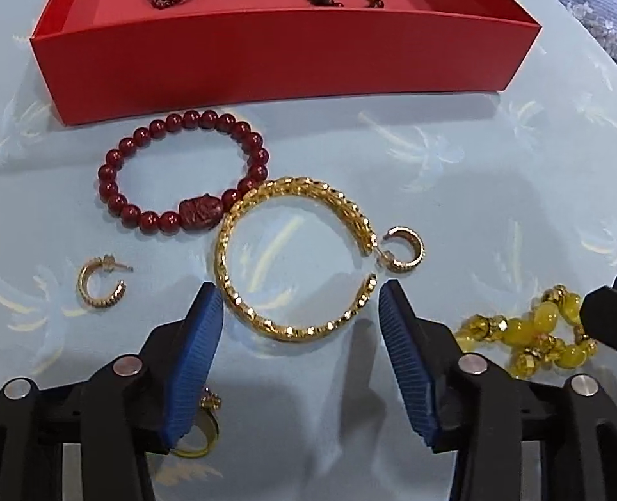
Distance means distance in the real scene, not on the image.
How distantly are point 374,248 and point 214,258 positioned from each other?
0.057 m

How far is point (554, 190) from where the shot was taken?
175 mm

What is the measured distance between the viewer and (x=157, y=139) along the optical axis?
151 millimetres

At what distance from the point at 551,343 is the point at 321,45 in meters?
0.151

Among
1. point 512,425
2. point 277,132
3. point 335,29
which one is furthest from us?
point 277,132

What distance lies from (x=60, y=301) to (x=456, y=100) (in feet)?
0.679

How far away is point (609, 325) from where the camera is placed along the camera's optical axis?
104 mm

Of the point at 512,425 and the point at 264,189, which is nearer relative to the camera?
the point at 512,425

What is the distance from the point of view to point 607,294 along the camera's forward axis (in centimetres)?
10.5

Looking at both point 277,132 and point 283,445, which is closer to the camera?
point 283,445

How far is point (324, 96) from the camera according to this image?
174 millimetres

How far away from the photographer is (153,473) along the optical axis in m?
0.101

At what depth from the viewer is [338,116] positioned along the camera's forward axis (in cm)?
17.1

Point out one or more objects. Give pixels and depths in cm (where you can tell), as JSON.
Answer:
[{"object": "red tray", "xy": [273, 66], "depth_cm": 14.8}, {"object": "gold bangle", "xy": [296, 258]}, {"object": "tabletop", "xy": [555, 168], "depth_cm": 18.2}, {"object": "dark red bead bracelet", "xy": [184, 168]}, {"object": "small gold hoop earring", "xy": [102, 283]}]

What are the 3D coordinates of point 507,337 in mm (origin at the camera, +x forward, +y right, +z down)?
(134, 75, 35)

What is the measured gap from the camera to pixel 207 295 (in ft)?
0.366

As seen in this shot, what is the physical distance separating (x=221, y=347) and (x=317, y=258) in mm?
46

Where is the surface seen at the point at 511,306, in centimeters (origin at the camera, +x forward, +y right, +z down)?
(14.4, 8.1, 2.5)
